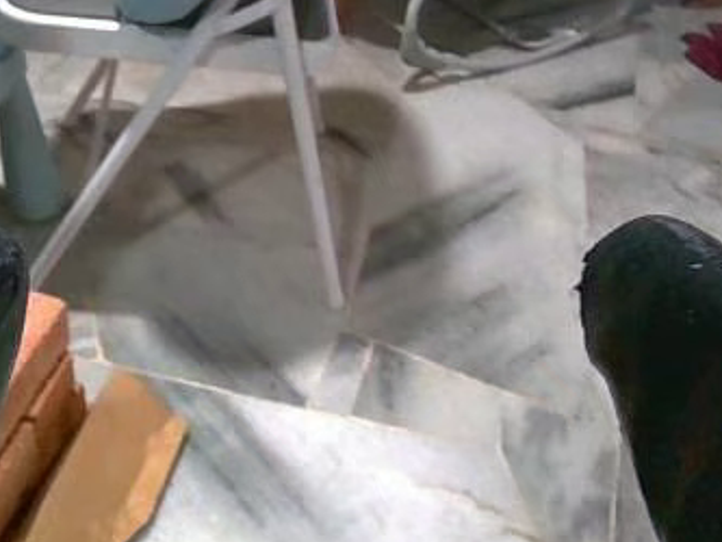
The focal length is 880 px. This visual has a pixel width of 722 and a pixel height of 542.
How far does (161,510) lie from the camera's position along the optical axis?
947 mm

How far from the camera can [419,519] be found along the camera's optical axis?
0.993 meters

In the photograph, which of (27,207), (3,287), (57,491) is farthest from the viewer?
(27,207)

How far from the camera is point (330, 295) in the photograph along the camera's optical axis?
117.5 cm

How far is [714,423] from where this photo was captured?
3.31 inches

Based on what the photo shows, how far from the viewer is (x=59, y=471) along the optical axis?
86.7 cm

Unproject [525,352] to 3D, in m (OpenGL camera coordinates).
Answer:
(0.208, -0.104, -1.188)

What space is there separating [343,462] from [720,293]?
3.175 feet

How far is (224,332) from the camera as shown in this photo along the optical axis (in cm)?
113.3

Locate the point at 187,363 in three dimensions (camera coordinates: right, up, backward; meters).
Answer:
(-0.219, -0.116, -1.090)

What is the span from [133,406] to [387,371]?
0.329m

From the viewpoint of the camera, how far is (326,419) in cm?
106.3

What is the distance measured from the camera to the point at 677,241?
9.6 cm

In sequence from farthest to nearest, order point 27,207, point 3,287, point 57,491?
point 27,207
point 57,491
point 3,287

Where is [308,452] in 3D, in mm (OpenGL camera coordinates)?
(-63, -208, -1028)

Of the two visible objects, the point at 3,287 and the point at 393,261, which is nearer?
the point at 3,287

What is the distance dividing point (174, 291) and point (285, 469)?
0.997 ft

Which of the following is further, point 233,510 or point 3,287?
point 233,510

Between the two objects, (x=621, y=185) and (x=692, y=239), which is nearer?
(x=692, y=239)

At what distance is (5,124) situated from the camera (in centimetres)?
111.2

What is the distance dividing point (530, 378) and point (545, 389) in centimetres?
2.3

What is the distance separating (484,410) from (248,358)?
11.65 inches

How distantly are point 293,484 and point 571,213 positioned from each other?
0.655 metres
